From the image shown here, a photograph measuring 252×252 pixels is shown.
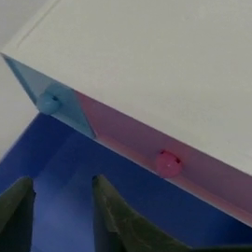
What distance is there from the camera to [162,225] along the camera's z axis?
1.169 feet

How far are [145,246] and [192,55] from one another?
0.195 meters

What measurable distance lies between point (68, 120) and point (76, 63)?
0.071 metres

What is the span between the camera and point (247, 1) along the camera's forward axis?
0.272 meters

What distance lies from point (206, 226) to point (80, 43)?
0.663 feet

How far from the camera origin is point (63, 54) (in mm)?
276

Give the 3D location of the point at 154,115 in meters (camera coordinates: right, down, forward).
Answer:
(0.017, -0.007, 0.236)

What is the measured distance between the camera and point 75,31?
0.941 feet

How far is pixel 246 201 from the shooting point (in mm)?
244

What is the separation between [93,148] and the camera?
0.412 m

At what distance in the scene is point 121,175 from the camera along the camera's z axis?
1.278 ft

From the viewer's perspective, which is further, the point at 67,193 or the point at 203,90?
the point at 67,193

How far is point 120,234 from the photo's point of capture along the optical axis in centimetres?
8.7

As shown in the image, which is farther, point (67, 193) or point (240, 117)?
point (67, 193)

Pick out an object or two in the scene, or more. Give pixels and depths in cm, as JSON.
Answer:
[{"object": "drawer", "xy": [83, 189], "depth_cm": 38.7}]

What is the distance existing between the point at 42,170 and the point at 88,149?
56mm

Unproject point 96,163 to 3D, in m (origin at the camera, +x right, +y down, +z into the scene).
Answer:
(-0.032, 0.041, 0.400)

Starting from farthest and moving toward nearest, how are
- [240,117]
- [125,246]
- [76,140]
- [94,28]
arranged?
[76,140]
[94,28]
[240,117]
[125,246]
